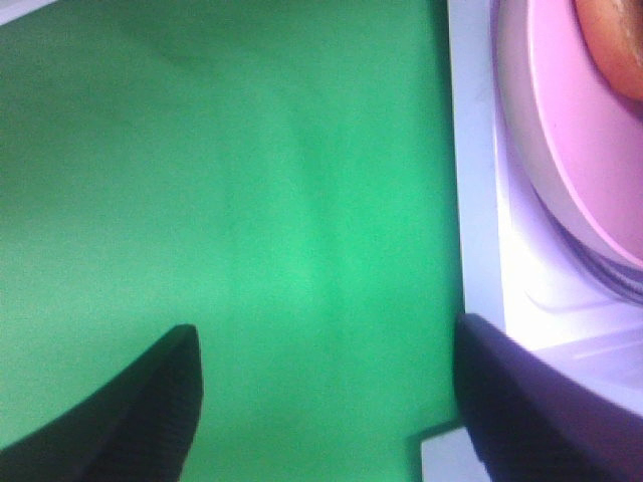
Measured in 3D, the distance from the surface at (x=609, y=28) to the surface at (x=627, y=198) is 8.4 cm.
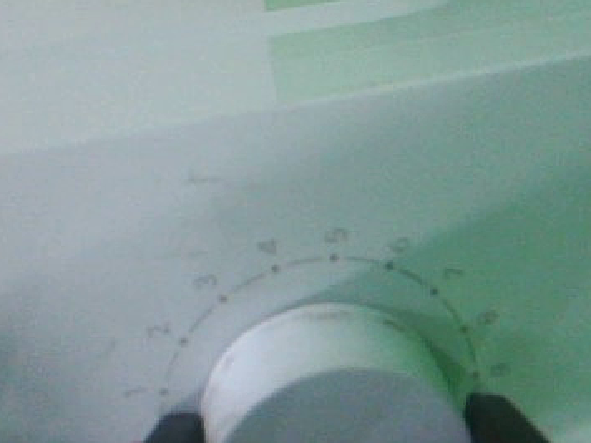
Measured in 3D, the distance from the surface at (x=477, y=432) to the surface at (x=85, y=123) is 6.7 cm.
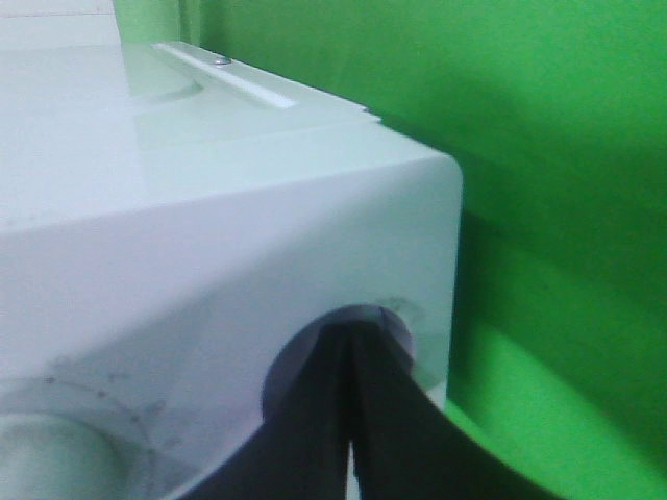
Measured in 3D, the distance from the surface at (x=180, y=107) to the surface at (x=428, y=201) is 8.0 cm.
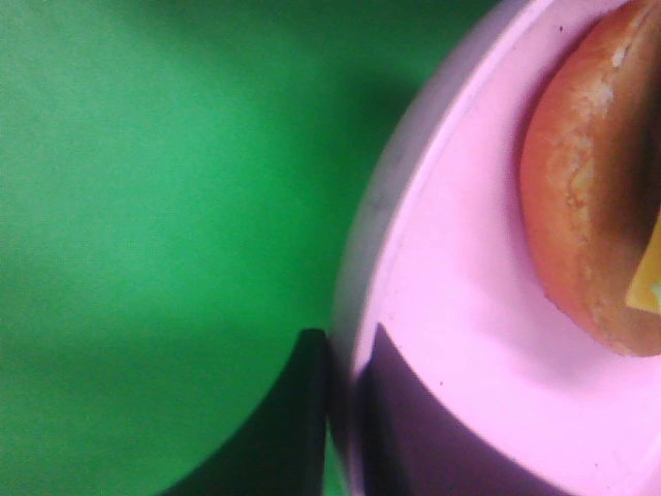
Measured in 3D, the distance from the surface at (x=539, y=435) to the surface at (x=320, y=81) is 15.5 cm.
